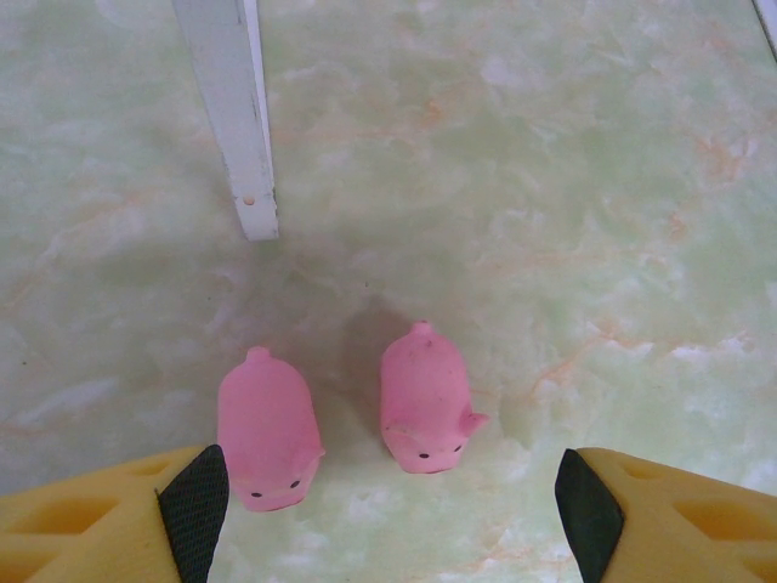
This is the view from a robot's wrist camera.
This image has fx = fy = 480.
Tell me the sideways distance I'd have to cover to line up with the pink pig toy located at column 268, row 430. No need to be exact. -> 4 cm left
What's the approach-axis offset to the pink pig toy located at column 268, row 430 from the fingertips? No need to be exact. -> about 3 cm
